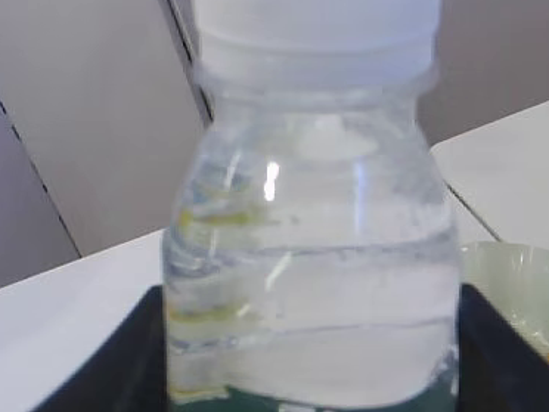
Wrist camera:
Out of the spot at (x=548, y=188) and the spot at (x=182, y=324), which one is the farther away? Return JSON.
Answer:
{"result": "spot at (x=548, y=188)"}
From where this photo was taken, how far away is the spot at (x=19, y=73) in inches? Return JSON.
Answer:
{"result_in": 53.5}
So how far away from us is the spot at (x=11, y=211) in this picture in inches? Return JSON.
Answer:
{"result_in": 60.1}
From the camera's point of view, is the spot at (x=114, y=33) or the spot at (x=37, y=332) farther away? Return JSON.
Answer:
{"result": "spot at (x=114, y=33)"}
